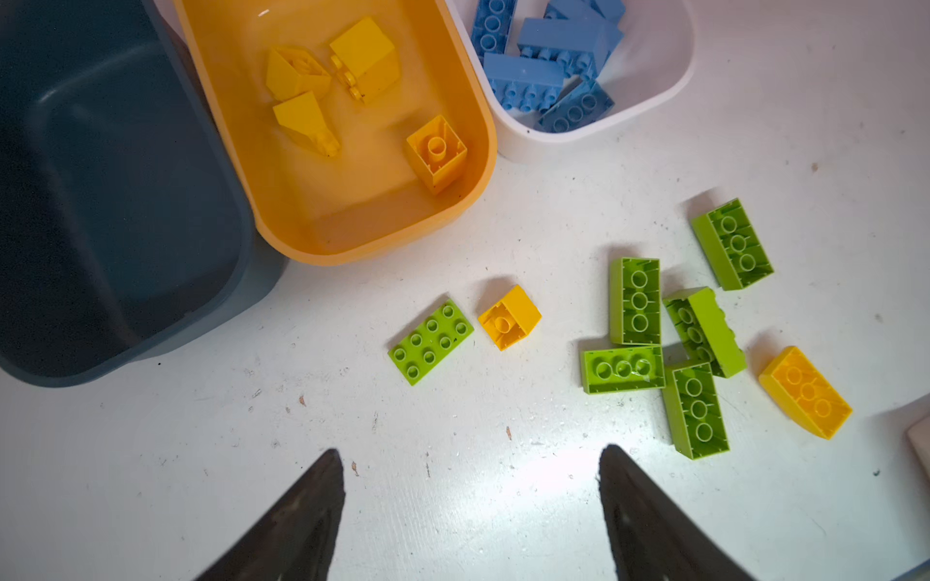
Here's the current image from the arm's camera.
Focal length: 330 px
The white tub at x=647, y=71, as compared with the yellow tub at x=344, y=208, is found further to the right in the image.
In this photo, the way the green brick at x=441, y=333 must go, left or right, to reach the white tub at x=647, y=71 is right.
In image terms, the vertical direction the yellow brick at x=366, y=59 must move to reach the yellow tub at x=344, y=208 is down.
